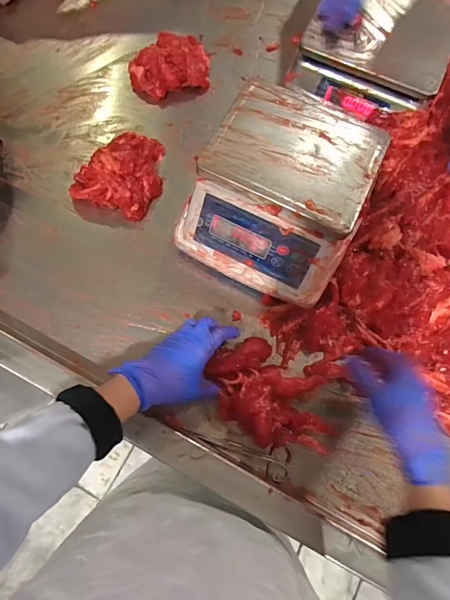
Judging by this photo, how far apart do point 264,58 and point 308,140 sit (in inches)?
13.17

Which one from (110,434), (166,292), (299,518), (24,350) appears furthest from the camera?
(166,292)

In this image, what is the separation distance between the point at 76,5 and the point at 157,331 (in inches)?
26.11

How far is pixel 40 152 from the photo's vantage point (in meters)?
0.67

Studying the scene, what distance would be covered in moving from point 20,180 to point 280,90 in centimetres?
43.2

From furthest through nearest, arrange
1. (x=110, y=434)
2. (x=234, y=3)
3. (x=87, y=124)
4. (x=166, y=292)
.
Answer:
1. (x=234, y=3)
2. (x=87, y=124)
3. (x=166, y=292)
4. (x=110, y=434)

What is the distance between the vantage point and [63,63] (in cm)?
73.0

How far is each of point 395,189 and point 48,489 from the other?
620 mm

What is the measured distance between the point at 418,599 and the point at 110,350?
43.8cm

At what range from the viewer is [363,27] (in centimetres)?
62.1

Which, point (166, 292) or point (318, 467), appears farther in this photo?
point (166, 292)

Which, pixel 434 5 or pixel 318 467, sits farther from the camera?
pixel 434 5

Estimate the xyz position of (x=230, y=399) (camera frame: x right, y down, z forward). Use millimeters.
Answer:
(8, 133, 532)

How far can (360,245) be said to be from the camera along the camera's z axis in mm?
619

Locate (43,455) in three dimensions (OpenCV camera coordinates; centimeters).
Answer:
(-15.8, 13.6, 34.6)

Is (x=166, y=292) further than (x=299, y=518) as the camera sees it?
Yes

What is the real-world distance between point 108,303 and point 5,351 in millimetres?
148

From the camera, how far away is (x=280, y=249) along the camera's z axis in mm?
526

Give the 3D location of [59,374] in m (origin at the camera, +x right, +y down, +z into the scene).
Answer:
(-0.222, 0.100, 0.532)

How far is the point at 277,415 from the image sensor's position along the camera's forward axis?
52.4 centimetres

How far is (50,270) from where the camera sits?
2.005 ft

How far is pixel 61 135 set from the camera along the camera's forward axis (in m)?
0.68

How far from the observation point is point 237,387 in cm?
53.1
